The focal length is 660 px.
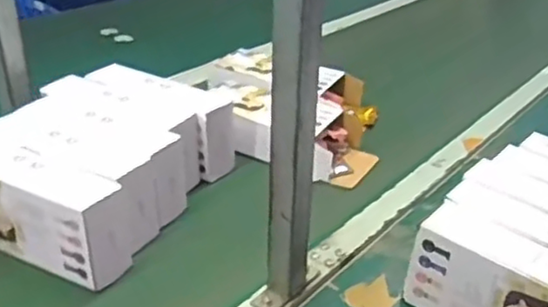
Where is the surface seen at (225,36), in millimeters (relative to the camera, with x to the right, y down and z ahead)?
(-81, -200, 1175)

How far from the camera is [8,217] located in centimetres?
67.9

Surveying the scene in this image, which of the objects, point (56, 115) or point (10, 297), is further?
point (56, 115)

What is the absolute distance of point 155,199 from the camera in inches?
28.09

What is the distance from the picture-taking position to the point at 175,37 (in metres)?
1.207

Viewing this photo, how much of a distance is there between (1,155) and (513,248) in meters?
0.502

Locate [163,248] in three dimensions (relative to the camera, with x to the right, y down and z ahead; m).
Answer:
(-0.115, 0.100, 0.706)

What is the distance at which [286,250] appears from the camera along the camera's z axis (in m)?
0.617

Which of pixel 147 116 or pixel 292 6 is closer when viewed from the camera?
pixel 292 6

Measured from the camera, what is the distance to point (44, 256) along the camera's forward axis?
2.210 ft

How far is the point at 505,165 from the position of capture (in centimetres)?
68.8

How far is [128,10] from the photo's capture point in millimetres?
1210

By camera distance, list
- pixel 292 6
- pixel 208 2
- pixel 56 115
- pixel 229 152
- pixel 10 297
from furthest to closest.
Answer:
1. pixel 208 2
2. pixel 229 152
3. pixel 56 115
4. pixel 10 297
5. pixel 292 6

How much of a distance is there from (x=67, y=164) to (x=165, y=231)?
0.128 meters

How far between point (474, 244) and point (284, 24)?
0.255 metres

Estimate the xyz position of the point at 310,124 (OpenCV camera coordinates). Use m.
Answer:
(0.032, -0.024, 0.561)

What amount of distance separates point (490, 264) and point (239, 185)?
329 millimetres

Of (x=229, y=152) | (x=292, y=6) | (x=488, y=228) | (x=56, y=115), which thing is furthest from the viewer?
(x=229, y=152)

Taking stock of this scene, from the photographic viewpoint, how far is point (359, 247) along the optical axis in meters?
0.717

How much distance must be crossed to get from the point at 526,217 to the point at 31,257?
0.491 m

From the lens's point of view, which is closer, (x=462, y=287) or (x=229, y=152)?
(x=462, y=287)

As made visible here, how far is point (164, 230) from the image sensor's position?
0.745 meters

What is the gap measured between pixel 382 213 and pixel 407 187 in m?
0.061
